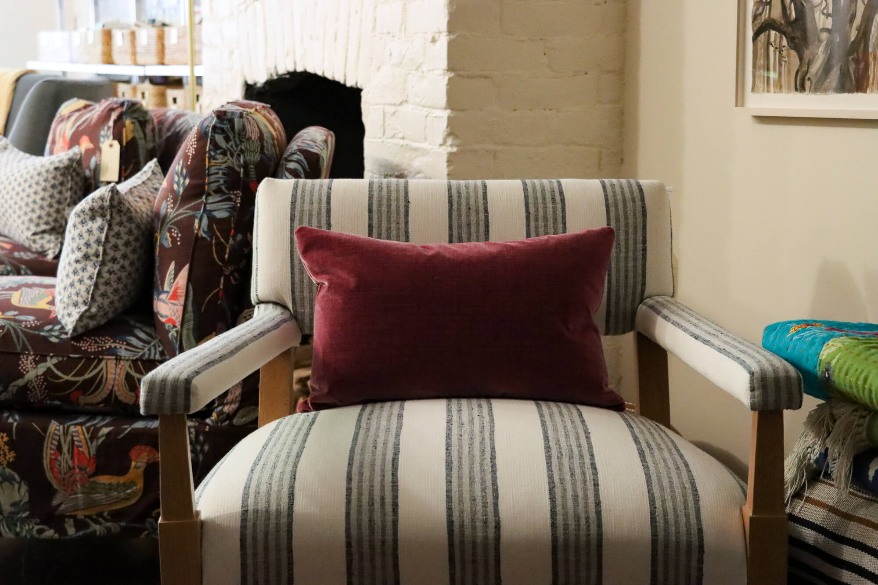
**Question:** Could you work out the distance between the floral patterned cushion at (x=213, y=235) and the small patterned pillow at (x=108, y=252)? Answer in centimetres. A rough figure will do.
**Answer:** The straight-line distance between the floral patterned cushion at (x=213, y=235) and the small patterned pillow at (x=108, y=252) is 19 cm.

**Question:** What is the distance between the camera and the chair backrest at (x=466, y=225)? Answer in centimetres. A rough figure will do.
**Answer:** The depth of the chair backrest at (x=466, y=225) is 206 cm.

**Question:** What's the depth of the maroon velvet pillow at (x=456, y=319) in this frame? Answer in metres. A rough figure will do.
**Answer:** The depth of the maroon velvet pillow at (x=456, y=319) is 1.86 m.

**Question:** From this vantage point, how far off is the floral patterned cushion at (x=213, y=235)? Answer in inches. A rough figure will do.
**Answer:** Seen from the camera, the floral patterned cushion at (x=213, y=235) lies at a depth of 90 in.

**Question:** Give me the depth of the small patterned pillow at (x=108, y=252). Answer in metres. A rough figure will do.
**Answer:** The range from the camera to the small patterned pillow at (x=108, y=252) is 2.31 m.

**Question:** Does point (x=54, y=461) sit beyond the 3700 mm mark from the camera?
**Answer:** No

